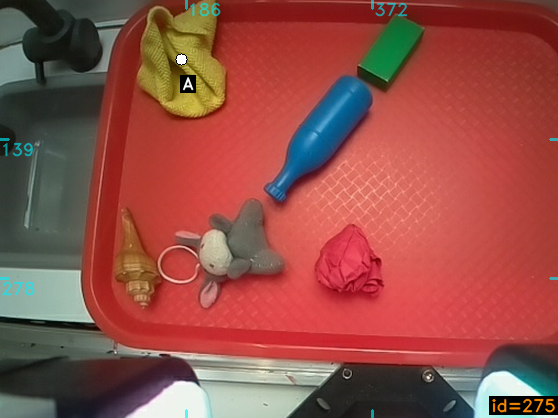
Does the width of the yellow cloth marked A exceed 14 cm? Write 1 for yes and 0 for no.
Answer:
0
